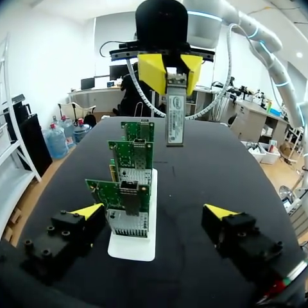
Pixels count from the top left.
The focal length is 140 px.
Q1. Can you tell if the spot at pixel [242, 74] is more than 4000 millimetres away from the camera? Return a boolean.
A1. False

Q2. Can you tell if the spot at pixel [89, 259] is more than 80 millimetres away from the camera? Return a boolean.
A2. True

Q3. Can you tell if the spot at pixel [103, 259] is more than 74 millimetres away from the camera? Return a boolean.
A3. True

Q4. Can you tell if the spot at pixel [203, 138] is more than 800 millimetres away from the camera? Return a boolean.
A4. False

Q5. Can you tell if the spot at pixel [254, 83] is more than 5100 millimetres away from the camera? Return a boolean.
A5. False

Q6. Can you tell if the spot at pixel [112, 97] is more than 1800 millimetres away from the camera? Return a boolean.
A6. True

